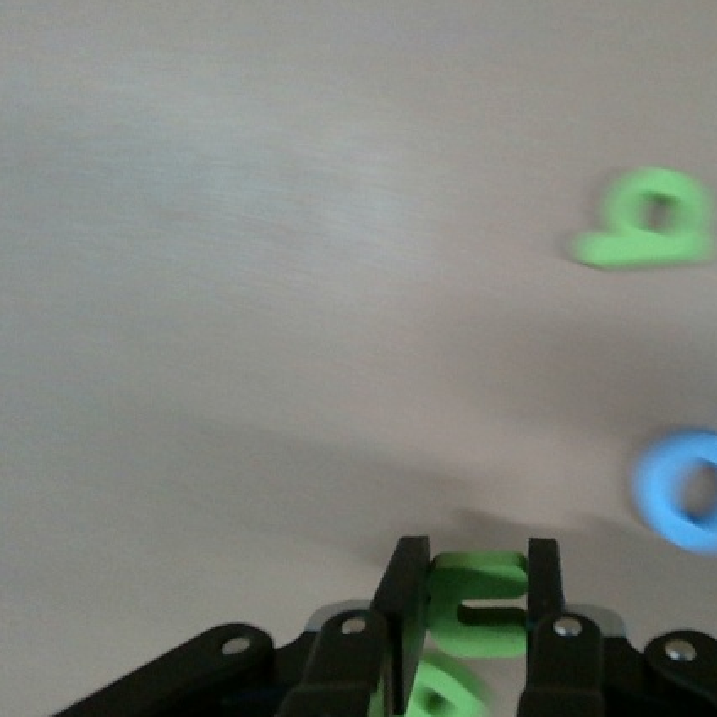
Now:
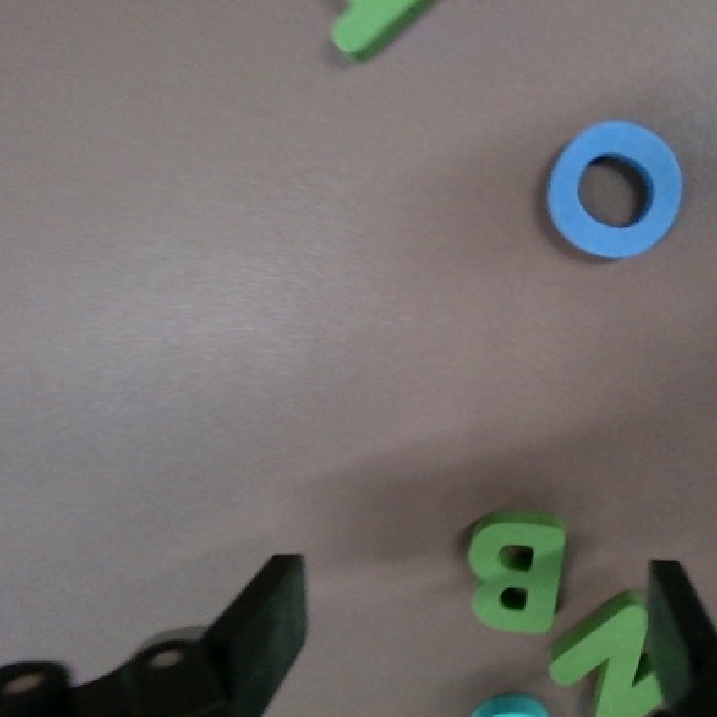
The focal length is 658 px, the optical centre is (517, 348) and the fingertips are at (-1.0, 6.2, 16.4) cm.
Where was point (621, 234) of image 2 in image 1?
[693, 529]
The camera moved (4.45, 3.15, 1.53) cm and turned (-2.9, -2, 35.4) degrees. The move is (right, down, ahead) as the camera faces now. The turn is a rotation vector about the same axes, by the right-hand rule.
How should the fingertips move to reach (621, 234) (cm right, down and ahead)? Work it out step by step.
Match in image 1: (693, 529)
Lens distortion: small
With the camera's turn undone = (693, 529) rotated by (2.9, 2, -35.4) degrees = (778, 356)
Shift in x = 778 - 621 = 157 px
Pixels from centre = 778 - 517 = 261 px
Depth = (focal length * move right - pixels from centre * move ahead) / shift = (658 * 4.45 - 261 * 1.53) / 157 = (2928.1 - 399.33) / 157 = 2528.77 / 157 = 16.1 cm
Right of the camera = (x - centre x) * depth / focal length = (621 - 517) * 16.1 / 658 = 2.5 cm
Down from the camera = (y - centre y) * depth / focal length = (234 - 348) * 16.1 / 658 = -2.8 cm
From the fingertips = (right, down, depth) - fingertips = (2.5, -2.8, 16.1) - (-1.0, 6.2, 16.4) = (3.5, -9.0, -0.3) cm
Between the fingers? no
